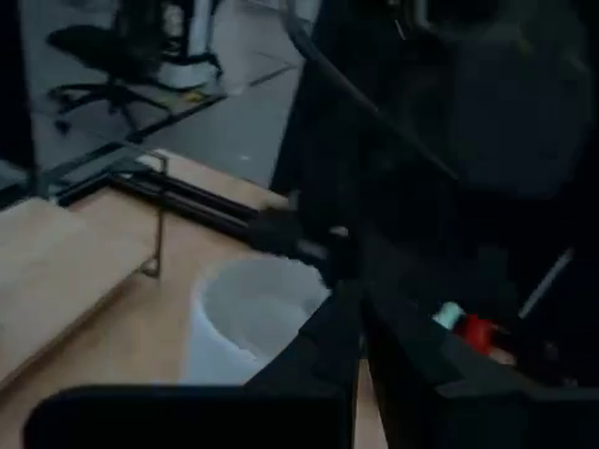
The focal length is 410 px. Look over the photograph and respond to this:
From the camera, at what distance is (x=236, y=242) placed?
0.67 metres

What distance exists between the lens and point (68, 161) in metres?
2.12

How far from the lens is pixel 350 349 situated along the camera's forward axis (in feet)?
0.22

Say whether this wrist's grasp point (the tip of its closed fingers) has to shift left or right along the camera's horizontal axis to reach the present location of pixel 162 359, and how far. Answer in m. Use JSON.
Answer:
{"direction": "left", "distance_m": 0.170}

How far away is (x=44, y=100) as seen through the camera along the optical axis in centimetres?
250.9

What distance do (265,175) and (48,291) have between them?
195.9cm

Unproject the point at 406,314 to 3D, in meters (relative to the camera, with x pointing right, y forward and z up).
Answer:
(0.022, 0.082, -0.019)

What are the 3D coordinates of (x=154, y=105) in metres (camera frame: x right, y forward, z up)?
(-0.989, 2.817, 0.813)

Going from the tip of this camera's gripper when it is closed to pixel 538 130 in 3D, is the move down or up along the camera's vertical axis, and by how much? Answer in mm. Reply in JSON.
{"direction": "up", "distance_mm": 64}

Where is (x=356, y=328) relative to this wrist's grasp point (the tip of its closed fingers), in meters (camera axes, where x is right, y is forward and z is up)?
(-0.005, -0.034, 0.001)

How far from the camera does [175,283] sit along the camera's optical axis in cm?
56.4

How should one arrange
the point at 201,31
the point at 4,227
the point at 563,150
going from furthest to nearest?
1. the point at 201,31
2. the point at 4,227
3. the point at 563,150

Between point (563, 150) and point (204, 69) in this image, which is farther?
point (204, 69)

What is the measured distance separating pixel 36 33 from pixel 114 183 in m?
2.46

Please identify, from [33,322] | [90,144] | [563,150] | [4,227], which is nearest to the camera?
[563,150]

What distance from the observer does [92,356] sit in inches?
17.67

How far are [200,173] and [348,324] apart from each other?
764mm

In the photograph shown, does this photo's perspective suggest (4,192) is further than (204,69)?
No

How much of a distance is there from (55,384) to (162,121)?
8.105ft

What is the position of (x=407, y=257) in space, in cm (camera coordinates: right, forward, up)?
(6.5, 23.9, -2.0)

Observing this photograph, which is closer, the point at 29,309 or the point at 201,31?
the point at 29,309

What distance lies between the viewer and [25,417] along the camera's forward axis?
15.11 inches

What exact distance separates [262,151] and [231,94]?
1.04 metres

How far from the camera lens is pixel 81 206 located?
65.1cm

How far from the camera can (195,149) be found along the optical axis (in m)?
2.44

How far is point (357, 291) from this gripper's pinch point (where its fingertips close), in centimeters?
1.0

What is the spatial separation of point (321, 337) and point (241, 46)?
4410 mm
